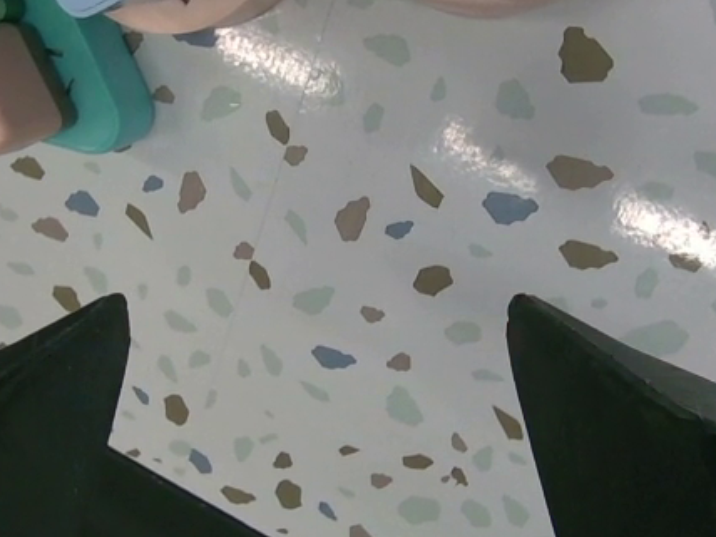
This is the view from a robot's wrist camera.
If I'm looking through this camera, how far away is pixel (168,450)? about 34.6 cm
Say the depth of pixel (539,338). about 13.0 cm
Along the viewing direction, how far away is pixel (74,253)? about 30.9 cm
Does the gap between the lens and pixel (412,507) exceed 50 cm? no
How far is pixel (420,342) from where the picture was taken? about 27.3 cm
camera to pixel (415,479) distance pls about 30.4 cm
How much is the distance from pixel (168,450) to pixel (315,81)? about 21.4 cm
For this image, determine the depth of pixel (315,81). about 23.9 cm
